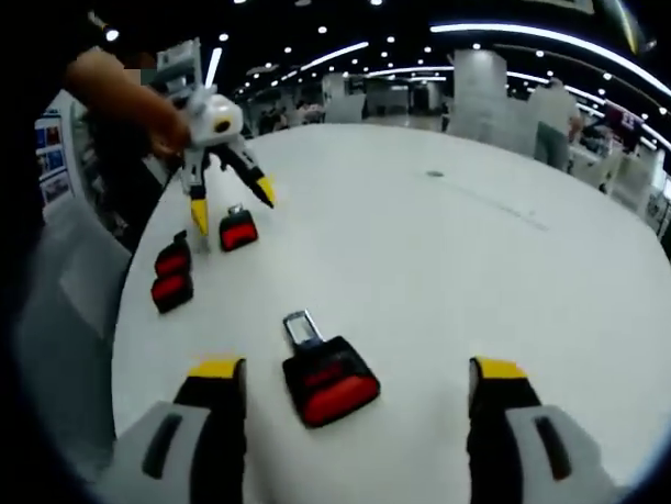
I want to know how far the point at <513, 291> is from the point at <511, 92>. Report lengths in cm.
519.7 cm
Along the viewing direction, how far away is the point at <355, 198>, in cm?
36.5 cm
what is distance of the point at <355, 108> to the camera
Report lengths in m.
1.375 m
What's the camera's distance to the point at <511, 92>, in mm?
2708 mm
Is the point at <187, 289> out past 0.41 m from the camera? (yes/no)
No
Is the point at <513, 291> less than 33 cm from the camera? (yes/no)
Yes
